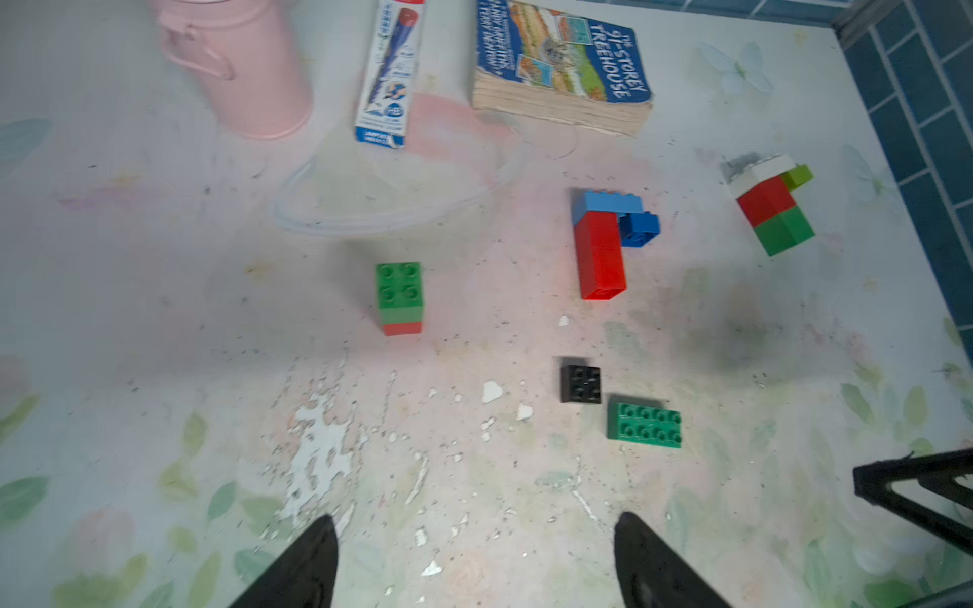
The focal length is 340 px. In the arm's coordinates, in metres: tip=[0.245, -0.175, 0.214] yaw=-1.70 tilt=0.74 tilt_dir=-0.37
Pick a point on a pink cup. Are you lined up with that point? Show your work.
Pink cup: pixel (228, 39)
Where the gripper would land if lowered vertically: (425, 450)
Gap right in the picture ~ -0.155 m
Gap up in the picture ~ 0.276 m
Picture right, in the arm's axes = (cos(yaw), sin(yaw)) = (cos(-1.70), sin(-1.70)) = (-0.129, -0.992)
Picture up, in the arm's axes = (-sin(yaw), cos(yaw)) = (0.992, -0.129)
Move = gap right * picture right + gap up * picture up = -0.155 * (-0.129, -0.992) + 0.276 * (0.992, -0.129) = (0.294, 0.118) m
Goal = tip + move = (0.245, -0.175) + (0.294, 0.118) = (0.539, -0.057) m
Distance to move = sqrt(0.294**2 + 0.118**2) = 0.317 m
Lined up (within 0.02 m)? 0.317 >= 0.02, so no
